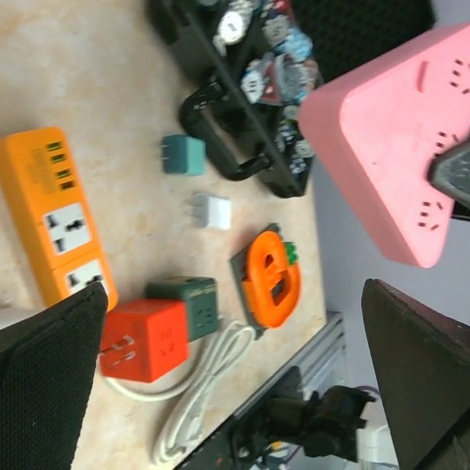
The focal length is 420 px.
Input: the block at [185, 149] how wide
Output: The width of the block at [185, 149] is 1.9 in.
Input: How much is the distance from the block at [185, 149] to the adapter at [32, 161]?
Output: Straight-line distance, the block at [185, 149] to the adapter at [32, 161]: 7.1 in.
